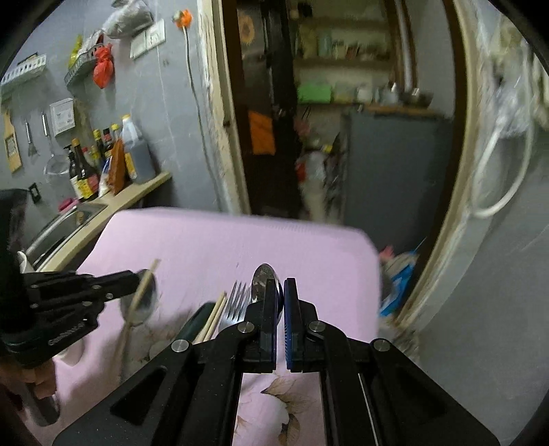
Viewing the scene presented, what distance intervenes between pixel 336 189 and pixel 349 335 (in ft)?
4.747

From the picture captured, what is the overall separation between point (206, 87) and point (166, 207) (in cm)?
49.5

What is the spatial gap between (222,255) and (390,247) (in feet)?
3.285

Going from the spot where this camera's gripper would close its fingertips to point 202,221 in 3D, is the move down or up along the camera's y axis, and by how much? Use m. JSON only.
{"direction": "up", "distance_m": 0.054}

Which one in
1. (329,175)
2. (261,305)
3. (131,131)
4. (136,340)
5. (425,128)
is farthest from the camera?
(329,175)

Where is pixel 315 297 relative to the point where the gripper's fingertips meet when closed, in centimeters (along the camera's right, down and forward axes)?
(4.2, 3.4, 8.7)

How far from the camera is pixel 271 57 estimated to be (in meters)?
0.981

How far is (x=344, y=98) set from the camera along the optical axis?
1.347 metres

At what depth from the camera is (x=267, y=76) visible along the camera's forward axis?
1.062 metres

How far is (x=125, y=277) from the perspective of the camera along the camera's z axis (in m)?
0.149

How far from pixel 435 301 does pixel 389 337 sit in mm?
304

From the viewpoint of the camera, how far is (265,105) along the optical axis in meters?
1.174

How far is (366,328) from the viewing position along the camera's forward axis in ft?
0.584

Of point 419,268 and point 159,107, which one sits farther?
point 419,268

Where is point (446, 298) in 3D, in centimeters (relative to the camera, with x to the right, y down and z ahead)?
(67.1, 26.1, 59.9)

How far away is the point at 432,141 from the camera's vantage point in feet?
2.114

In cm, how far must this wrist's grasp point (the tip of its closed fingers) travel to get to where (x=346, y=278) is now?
13.0

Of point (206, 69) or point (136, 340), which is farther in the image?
point (206, 69)

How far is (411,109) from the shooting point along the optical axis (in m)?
0.637

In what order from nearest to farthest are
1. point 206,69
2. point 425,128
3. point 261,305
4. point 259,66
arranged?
point 261,305
point 206,69
point 425,128
point 259,66

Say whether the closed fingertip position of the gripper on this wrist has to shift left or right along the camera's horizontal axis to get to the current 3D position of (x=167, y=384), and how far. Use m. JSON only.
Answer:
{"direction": "left", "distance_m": 0.034}

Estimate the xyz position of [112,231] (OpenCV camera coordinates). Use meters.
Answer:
(-0.320, -0.002, 0.323)

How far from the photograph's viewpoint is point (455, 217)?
1.502ft

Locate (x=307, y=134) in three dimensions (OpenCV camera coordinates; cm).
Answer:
(25.8, -80.0, 158.7)

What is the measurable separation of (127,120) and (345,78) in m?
1.610

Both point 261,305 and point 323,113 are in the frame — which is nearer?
point 261,305

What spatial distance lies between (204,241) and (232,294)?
104 mm
